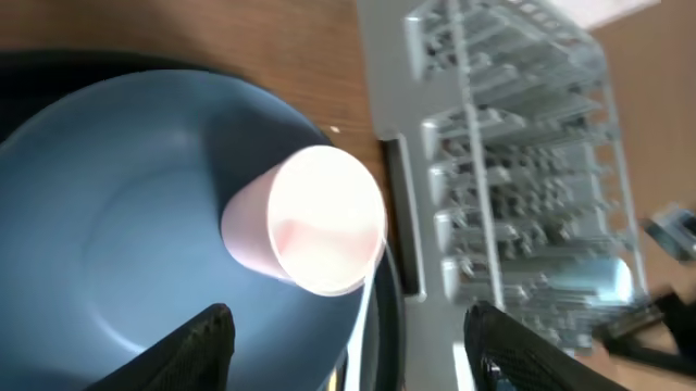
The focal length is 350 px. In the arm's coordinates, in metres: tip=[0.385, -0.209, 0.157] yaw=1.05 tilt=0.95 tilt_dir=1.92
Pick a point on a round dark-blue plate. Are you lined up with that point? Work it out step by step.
Round dark-blue plate: at (109, 217)
Spot straight below the gripper: (172, 292)
Error right in the image: about -0.037 m
Error up in the image: about 0.041 m
Image right, in the arm's axes = (cos(yaw), sin(yaw)) = (cos(1.05), sin(1.05)) = (0.498, 0.867)
Image up, in the arm's axes = (-sin(yaw), cos(yaw)) = (-0.867, 0.498)
Move = error right * image right + error up * image up = -0.037 * (0.498, 0.867) + 0.041 * (-0.867, 0.498) = (-0.054, -0.012) m
New position = tip + move = (0.385, -0.209) + (-0.054, -0.012) = (0.331, -0.221) m
Length of the move = sqrt((-0.054)^2 + (-0.012)^2) = 0.055 m
Lined up (within 0.02 m)? 0.055 >= 0.02, so no
